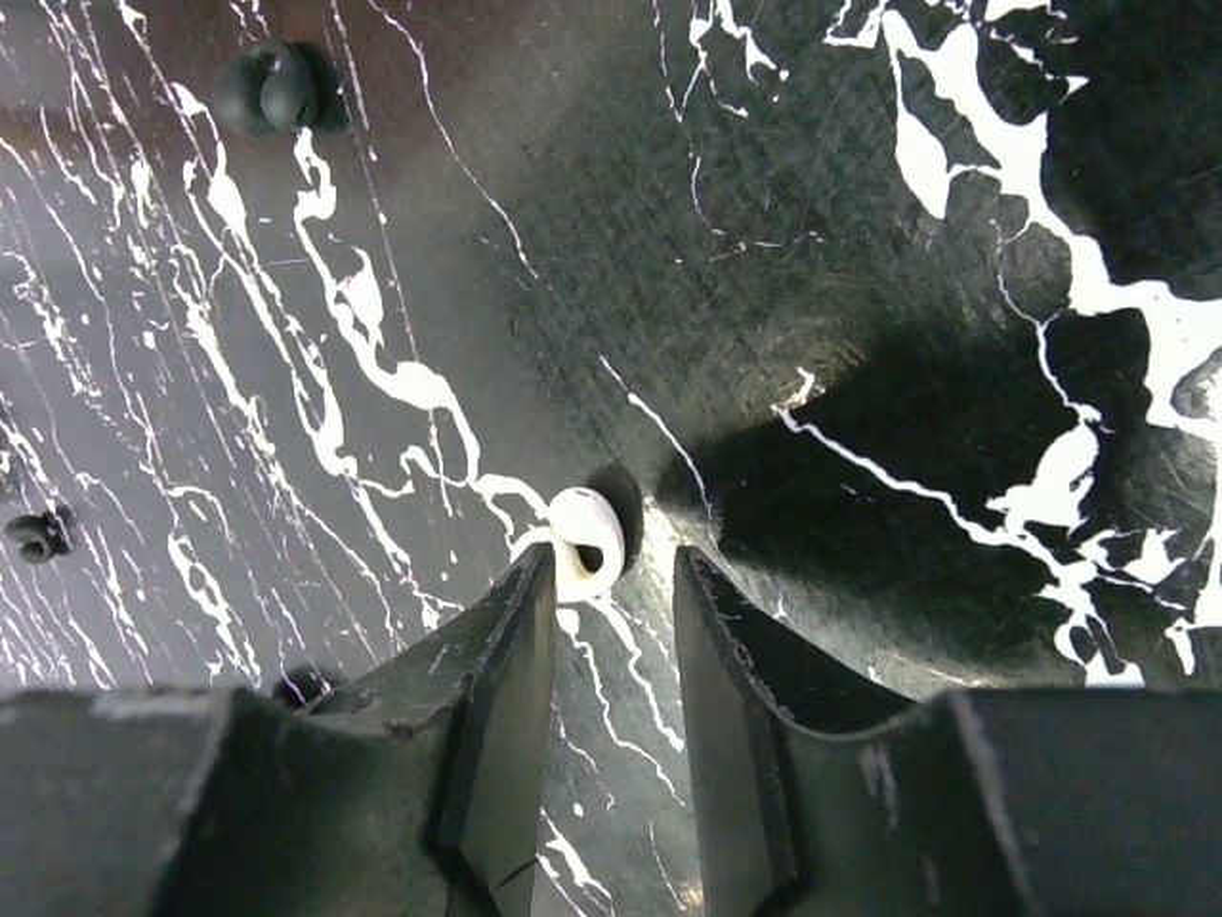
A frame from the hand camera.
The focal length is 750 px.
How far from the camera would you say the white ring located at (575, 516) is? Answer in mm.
~165 millimetres
